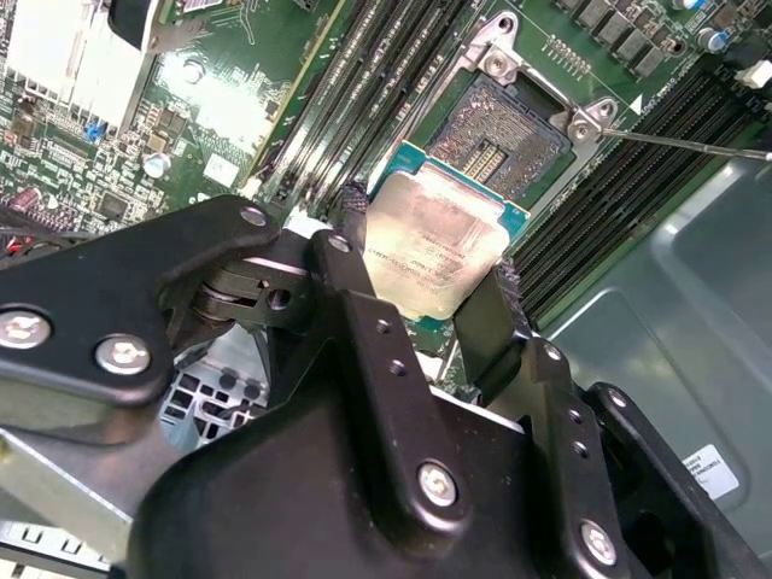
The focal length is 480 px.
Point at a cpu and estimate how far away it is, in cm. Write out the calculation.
Position in the image: (439, 237)
Endpoints: (368, 205), (484, 274)
Apparent span = sqrt((484 - 368)^2 + (274 - 205)^2) = 135 px
Actual span ≈ 4.2 cm
Depth = focal length * actual span / apparent span = 480 * 4.2 / 135 = 14.9 cm
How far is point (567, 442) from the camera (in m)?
0.085
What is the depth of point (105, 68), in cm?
18.2
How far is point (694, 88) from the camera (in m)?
0.191
